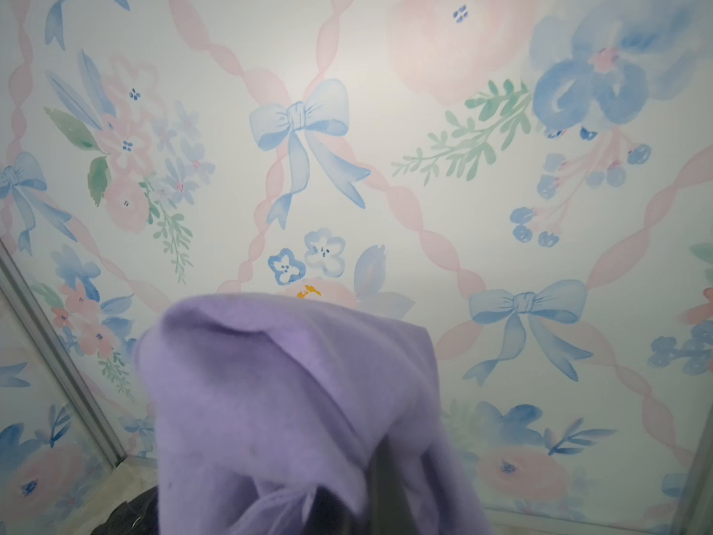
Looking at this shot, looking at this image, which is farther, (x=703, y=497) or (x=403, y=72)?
(x=703, y=497)

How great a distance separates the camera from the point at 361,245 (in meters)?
0.437

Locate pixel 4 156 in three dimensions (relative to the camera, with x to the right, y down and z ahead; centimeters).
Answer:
(-61.7, -18.4, 53.1)

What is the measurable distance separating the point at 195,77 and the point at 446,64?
32.9 cm

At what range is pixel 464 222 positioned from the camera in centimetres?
38.8

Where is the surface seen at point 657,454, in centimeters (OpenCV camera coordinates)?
(44.4, 25.7, 43.7)

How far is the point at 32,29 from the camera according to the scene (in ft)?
1.437

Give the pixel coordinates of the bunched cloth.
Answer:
(278, 393)

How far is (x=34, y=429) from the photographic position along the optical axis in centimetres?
65.7

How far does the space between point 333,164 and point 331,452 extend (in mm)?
381

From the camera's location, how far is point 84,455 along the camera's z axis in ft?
2.437

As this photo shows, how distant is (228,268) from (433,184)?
0.355 metres

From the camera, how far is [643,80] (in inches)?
11.54

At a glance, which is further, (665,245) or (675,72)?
(665,245)

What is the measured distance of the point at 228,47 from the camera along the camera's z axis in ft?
1.256

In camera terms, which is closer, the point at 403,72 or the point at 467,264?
the point at 403,72

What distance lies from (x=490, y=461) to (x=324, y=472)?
1.935 ft

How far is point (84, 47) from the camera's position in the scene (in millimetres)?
429
